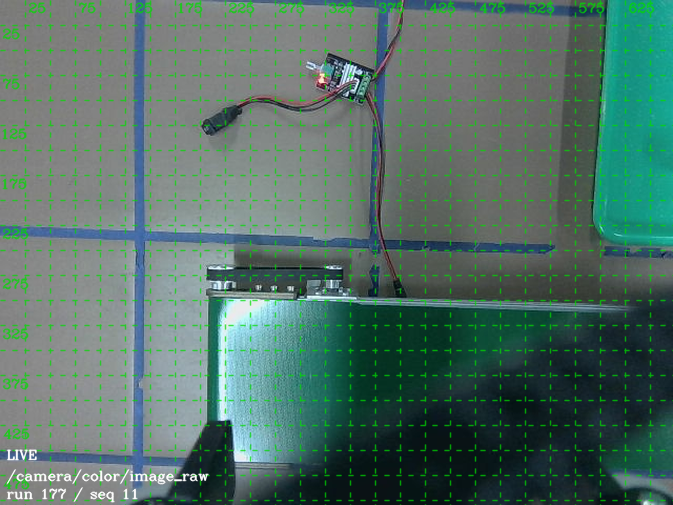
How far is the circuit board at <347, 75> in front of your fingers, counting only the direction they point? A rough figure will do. around 344 mm
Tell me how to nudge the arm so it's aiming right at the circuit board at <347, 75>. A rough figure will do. left: 7 mm and up: 196 mm
